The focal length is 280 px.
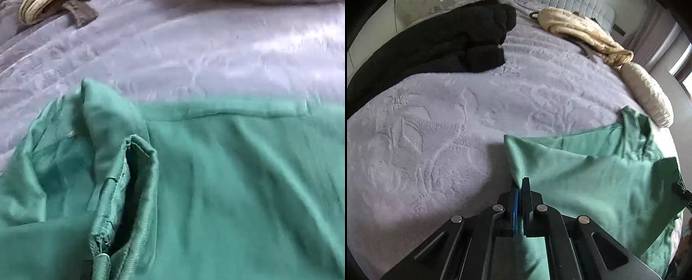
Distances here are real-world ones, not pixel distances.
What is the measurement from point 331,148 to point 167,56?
21.8 cm

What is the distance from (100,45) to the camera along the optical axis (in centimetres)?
40.3

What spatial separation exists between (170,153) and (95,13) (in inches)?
15.32

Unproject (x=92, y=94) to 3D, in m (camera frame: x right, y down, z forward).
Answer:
(-0.069, -0.042, 0.234)

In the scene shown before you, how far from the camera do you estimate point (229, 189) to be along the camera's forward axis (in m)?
0.18

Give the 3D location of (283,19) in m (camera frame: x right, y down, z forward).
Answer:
(0.149, -0.158, 0.310)

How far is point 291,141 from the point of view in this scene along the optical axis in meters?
0.18

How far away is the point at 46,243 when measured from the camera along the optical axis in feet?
0.62

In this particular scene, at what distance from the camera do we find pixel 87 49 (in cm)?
41.1

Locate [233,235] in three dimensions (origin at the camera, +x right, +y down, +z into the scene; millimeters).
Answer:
(40, 56, 161)

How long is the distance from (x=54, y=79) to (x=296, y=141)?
0.36 meters

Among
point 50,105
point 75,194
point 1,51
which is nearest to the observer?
point 75,194

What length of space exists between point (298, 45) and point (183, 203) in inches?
8.77

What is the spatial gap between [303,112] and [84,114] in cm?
18.5

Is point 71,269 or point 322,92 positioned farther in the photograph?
point 322,92

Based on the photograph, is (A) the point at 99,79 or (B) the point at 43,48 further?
(B) the point at 43,48

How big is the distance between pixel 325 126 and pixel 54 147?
0.23 m

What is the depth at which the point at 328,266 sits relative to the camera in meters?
0.13

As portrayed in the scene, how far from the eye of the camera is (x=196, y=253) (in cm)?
16.0

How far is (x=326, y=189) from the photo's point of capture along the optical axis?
0.16 m

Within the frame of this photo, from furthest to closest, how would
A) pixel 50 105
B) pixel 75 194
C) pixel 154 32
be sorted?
pixel 154 32
pixel 50 105
pixel 75 194

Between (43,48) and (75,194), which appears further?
(43,48)

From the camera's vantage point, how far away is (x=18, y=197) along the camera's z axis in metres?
0.23
